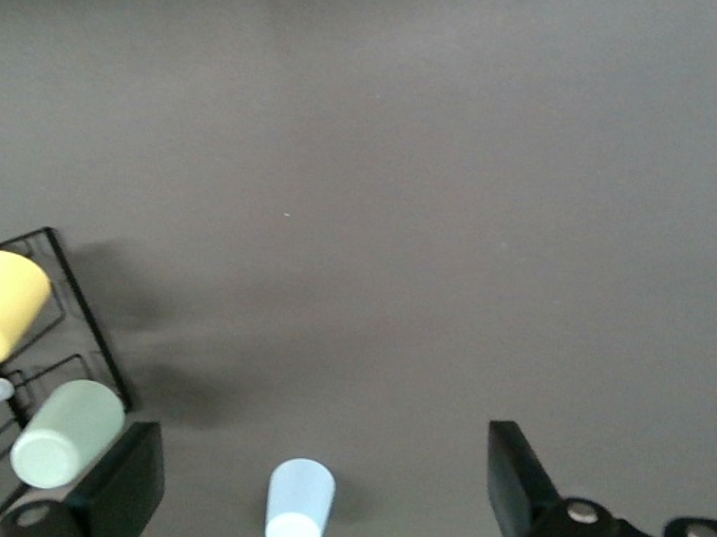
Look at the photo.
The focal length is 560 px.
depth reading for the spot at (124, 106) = 54.8 cm
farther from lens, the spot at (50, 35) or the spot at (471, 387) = The spot at (471, 387)
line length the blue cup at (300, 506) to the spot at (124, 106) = 45.3 cm
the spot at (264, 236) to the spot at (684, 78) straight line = 45.1 cm
